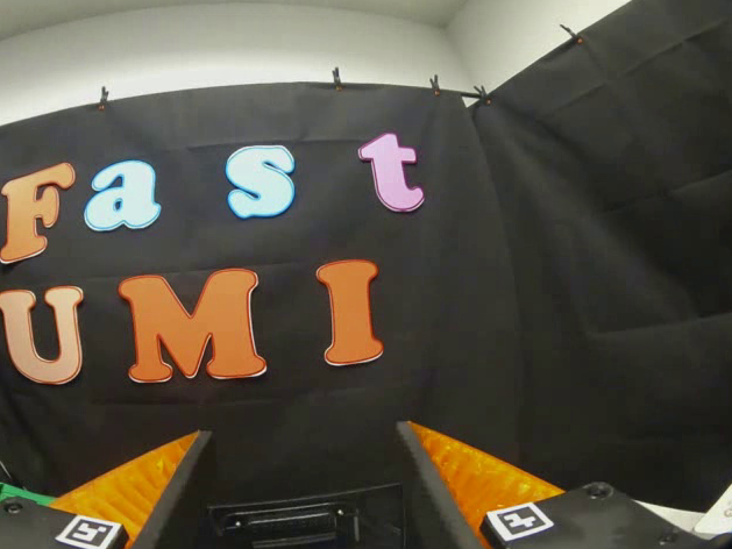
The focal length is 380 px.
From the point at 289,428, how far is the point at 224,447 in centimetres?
19.6

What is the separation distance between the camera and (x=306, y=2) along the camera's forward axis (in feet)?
5.251

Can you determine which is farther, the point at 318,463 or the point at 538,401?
the point at 538,401

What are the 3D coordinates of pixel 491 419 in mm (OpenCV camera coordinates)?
(429, 532, 1091)

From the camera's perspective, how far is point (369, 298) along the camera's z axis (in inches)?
40.86

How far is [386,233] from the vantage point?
108.3cm

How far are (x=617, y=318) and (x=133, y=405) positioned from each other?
1.408m

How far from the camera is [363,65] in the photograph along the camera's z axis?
156.4 centimetres

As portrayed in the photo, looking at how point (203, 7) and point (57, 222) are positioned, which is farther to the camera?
point (203, 7)

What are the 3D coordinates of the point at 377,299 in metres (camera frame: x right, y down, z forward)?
(0.033, 0.079, 1.045)

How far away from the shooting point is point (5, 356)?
0.697 meters

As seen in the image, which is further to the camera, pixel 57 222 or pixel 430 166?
pixel 430 166

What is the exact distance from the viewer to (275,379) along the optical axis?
94.0 cm

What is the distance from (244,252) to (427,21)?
2146 mm

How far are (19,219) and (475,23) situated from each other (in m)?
2.502

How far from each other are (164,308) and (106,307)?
0.172 meters

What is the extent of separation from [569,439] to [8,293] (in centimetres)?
181.1

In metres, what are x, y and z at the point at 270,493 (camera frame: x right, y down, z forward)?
(-0.246, 0.740, 0.890)

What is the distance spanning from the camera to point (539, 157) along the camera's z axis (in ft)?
3.761

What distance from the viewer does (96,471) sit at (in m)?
0.760

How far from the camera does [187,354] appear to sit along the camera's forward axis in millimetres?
880
